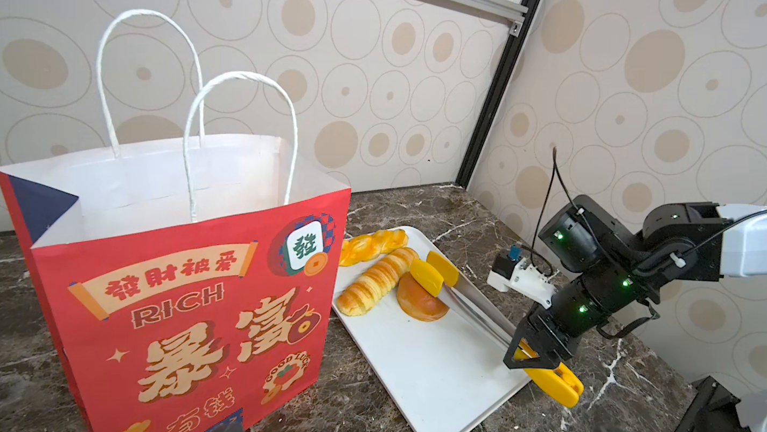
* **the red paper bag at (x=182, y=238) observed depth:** 22.1 centimeters
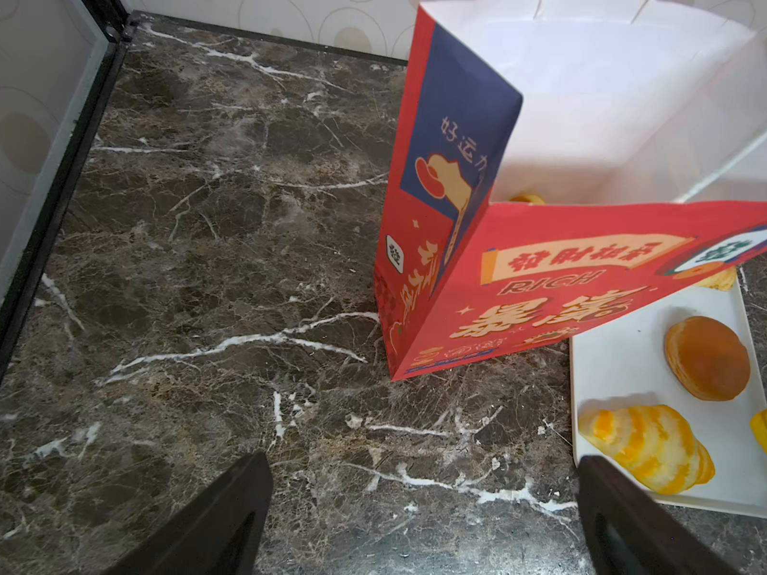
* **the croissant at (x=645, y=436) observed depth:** 33.0 centimeters
